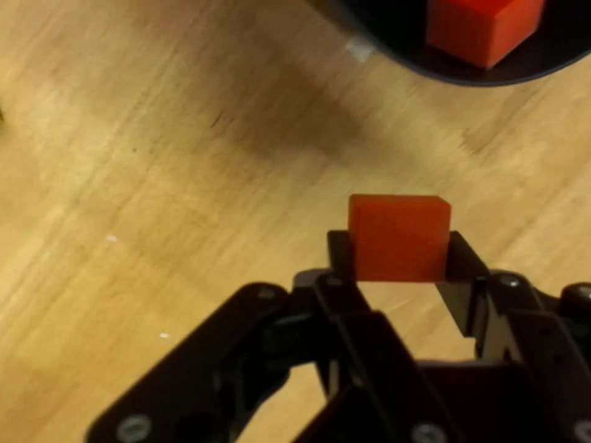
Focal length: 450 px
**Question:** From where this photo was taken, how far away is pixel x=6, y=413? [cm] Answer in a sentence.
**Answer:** Looking through the camera, pixel x=6, y=413 is about 30.5 cm away.

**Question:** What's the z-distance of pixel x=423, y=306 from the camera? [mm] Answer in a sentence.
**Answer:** In this image, the depth of pixel x=423, y=306 is roughly 305 mm.

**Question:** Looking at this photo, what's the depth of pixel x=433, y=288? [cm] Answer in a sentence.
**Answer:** Measured from the camera, pixel x=433, y=288 is 30.0 cm away.

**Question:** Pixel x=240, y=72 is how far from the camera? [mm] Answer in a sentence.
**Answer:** From the lens, pixel x=240, y=72 is about 238 mm away.

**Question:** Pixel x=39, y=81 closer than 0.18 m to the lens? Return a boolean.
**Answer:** False

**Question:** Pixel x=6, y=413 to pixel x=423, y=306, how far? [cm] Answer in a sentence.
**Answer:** distance from pixel x=6, y=413 to pixel x=423, y=306 is roughly 28.4 cm

